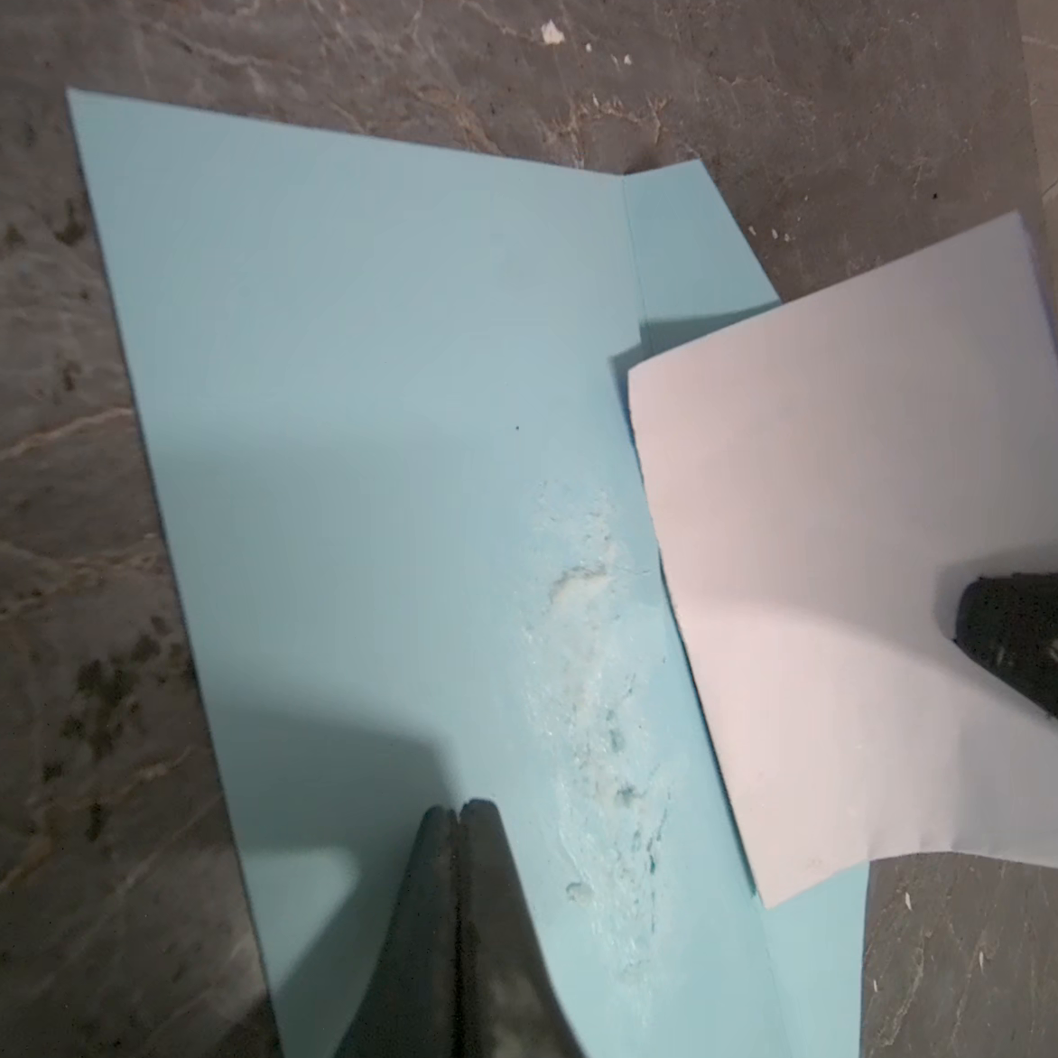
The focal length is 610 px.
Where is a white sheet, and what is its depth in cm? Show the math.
Position in the image: (861, 449)
Edge pixels: (816, 294), (967, 851)
Size in pixels = sqrt((967 - 816)**2 + (851 - 294)**2) = 577 px
Actual size ~ 11.9 cm
Distance = focal length * actual size / size in pixels = 610 * 11.9 / 577 = 12.6 cm
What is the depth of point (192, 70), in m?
0.09
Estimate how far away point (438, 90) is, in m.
0.11
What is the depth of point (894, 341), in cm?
12.1
